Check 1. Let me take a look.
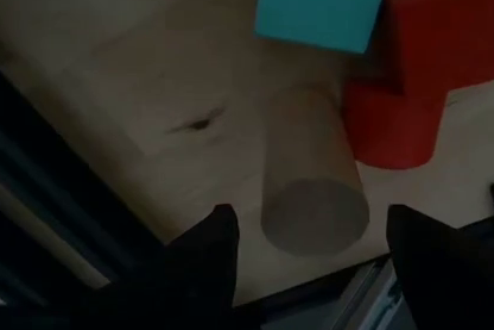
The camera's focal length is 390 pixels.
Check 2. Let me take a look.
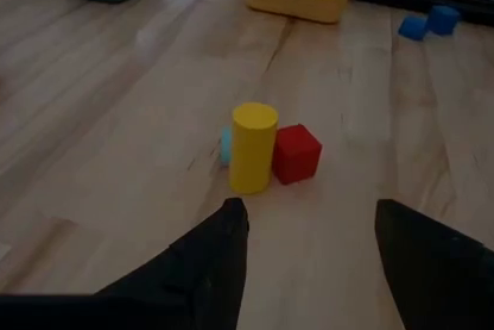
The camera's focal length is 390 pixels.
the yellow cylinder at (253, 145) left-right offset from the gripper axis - Left 2.9 cm.
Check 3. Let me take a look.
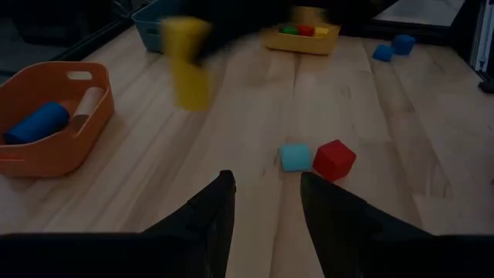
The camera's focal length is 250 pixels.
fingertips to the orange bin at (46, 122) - 30.5 cm.
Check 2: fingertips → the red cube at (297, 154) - 15.9 cm.
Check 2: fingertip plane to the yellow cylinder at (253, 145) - 13.5 cm.
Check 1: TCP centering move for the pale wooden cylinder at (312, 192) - Left 0.2 cm; up 1.3 cm.
